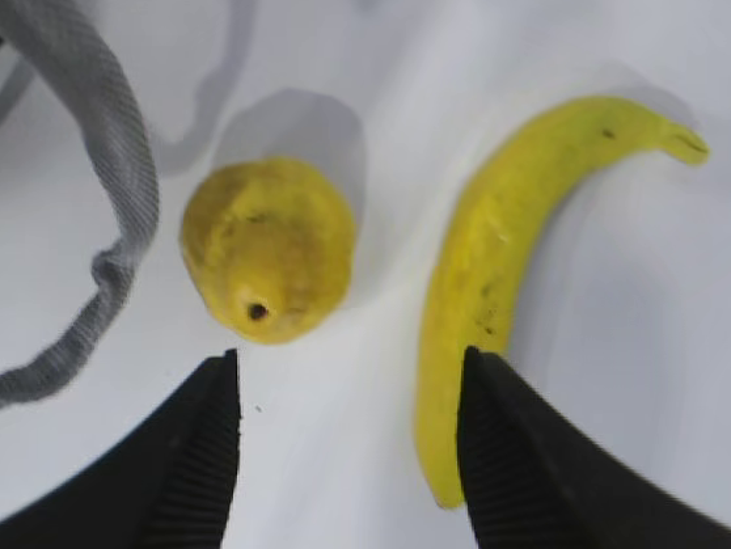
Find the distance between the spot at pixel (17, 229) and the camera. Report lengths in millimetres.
297 mm
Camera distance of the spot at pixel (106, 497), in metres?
0.074 m
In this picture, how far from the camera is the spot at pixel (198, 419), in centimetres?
9.3 cm
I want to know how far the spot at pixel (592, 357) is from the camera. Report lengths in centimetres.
29.0 cm
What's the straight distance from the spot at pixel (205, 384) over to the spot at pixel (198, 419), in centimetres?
1.1 cm
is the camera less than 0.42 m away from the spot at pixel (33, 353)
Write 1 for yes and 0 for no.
1
